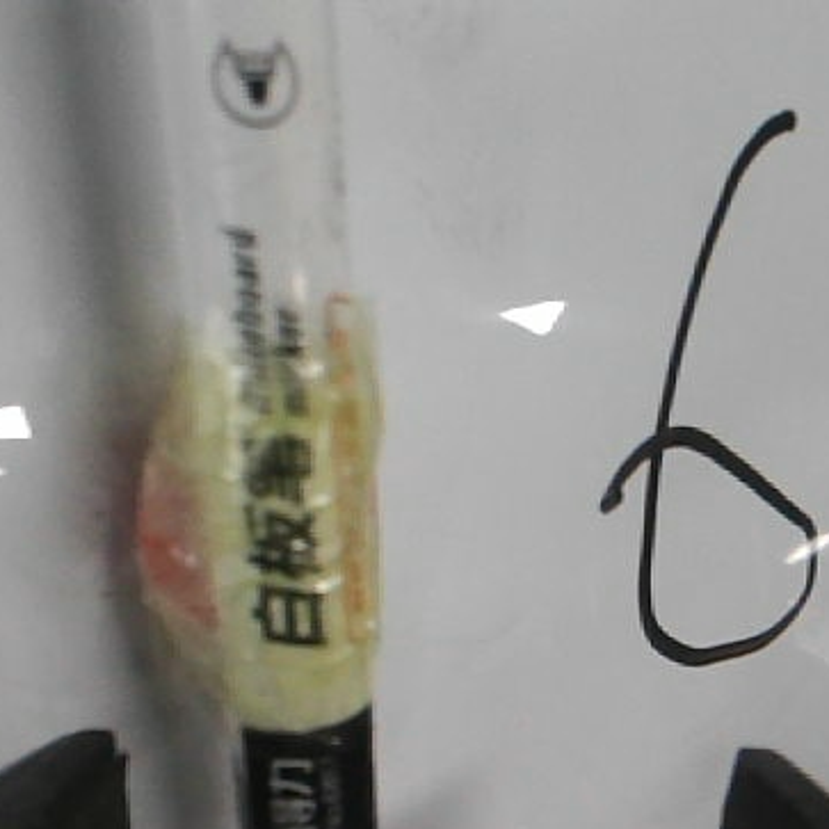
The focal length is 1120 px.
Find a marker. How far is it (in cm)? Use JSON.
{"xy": [256, 512], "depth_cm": 10.6}
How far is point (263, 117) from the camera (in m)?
0.103
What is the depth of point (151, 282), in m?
0.116
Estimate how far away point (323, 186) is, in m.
0.112
